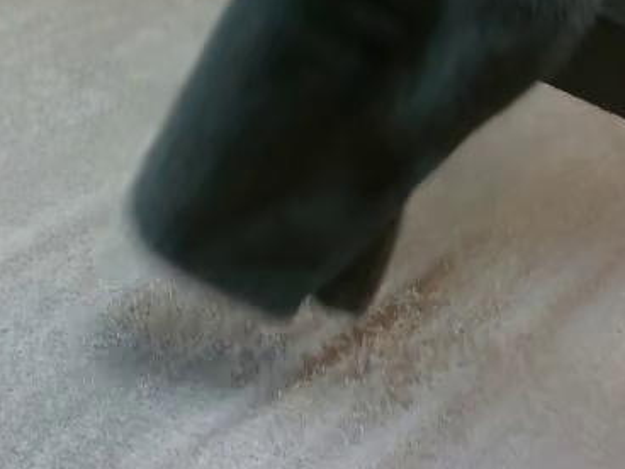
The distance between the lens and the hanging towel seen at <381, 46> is 12.9 in.
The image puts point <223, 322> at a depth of 19.7 in.
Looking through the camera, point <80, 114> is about 24.4 in away.
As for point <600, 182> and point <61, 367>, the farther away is point <600, 182>.
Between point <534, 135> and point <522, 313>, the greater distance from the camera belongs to point <534, 135>.
